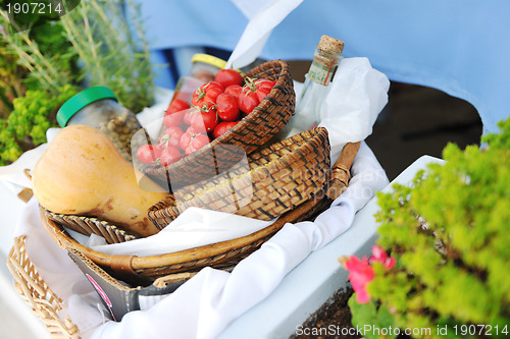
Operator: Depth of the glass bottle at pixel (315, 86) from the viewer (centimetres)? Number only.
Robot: 68.5
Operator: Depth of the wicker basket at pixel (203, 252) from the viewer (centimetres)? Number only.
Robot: 56.8
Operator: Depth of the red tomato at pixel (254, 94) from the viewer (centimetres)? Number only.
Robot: 61.8
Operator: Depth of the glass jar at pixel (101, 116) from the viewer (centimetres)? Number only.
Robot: 76.1
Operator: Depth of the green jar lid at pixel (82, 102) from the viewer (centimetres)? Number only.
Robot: 74.6
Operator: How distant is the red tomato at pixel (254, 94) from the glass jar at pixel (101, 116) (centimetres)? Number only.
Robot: 27.2
